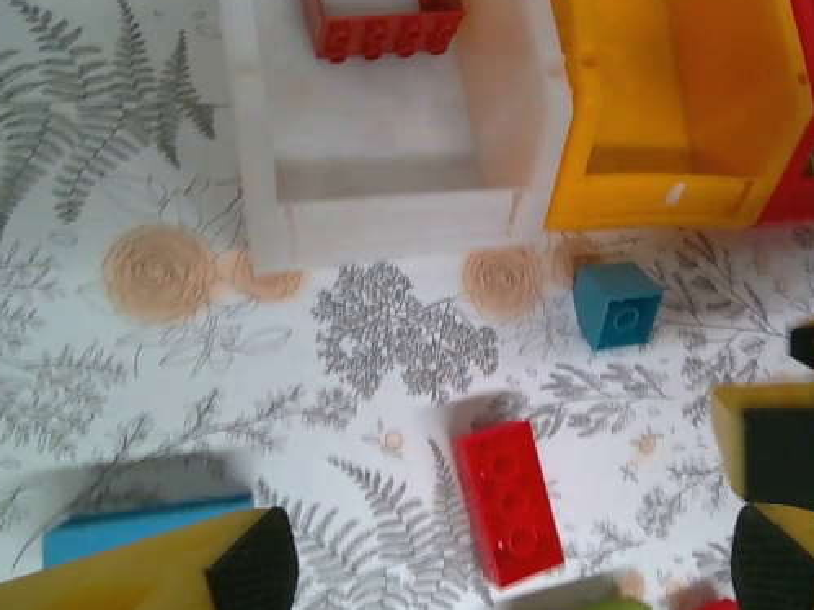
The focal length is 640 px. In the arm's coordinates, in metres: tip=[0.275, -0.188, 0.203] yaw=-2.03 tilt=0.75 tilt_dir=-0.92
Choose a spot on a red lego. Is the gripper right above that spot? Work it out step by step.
Red lego: pixel (509, 499)
Going straight down, the gripper lands at: (339, 473)
Error right in the image ≈ 0.067 m
Error up in the image ≈ -0.012 m
Image right, in the arm's axes = (cos(yaw), sin(yaw)) = (cos(-2.03), sin(-2.03)) = (-0.443, -0.896)
Image up, in the arm's axes = (-sin(yaw), cos(yaw)) = (0.896, -0.443)
Move = error right × image right + error up × image up = 0.067 × (-0.443, -0.896) + (-0.012) × (0.896, -0.443) = (-0.040, -0.055) m
Goal = tip + move = (0.275, -0.188) + (-0.040, -0.055) = (0.235, -0.243) m
Distance to move = √((-0.040)² + (-0.055)²) = 0.068 m
Lined up (within 0.02 m)? 0.068 ≥ 0.02, so no
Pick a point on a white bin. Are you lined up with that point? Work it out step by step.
White bin: pixel (398, 219)
Going straight down, the gripper lands at: (339, 473)
Error right in the image ≈ 0.013 m
Error up in the image ≈ 0.098 m
Image right, in the arm's axes = (cos(yaw), sin(yaw)) = (cos(-2.03), sin(-2.03)) = (-0.443, -0.896)
Image up, in the arm's axes = (-sin(yaw), cos(yaw)) = (0.896, -0.443)
Move = error right × image right + error up × image up = 0.013 × (-0.443, -0.896) + 0.098 × (0.896, -0.443) = (0.082, -0.055) m
Goal = tip + move = (0.275, -0.188) + (0.082, -0.055) = (0.357, -0.243) m
Distance to move = √(0.082² + (-0.055)²) = 0.099 m
Lined up (within 0.02 m)? 0.099 ≥ 0.02, so no
